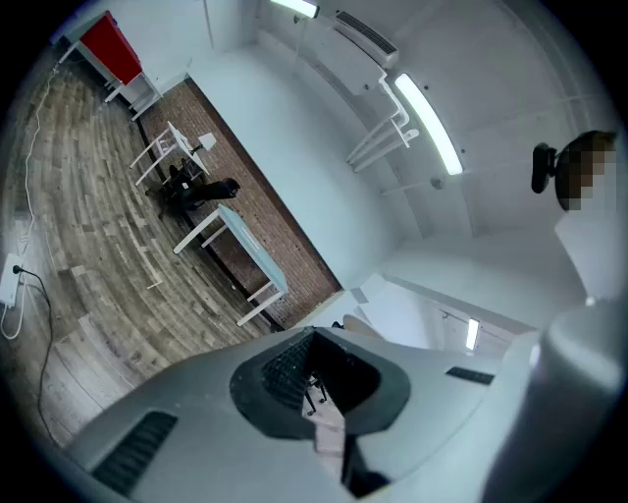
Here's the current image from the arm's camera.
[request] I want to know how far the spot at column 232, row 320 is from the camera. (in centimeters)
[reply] Roughly 159.9 cm.
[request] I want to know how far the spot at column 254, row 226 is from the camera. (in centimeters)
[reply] Roughly 231.1 cm.
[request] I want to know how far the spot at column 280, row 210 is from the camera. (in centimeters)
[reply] Roughly 239.3 cm.
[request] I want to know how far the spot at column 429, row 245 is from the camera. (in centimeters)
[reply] Roughly 231.1 cm.
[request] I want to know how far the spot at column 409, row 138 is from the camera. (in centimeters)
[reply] Roughly 131.6 cm.
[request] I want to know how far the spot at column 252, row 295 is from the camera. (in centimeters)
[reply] Roughly 237.5 cm.
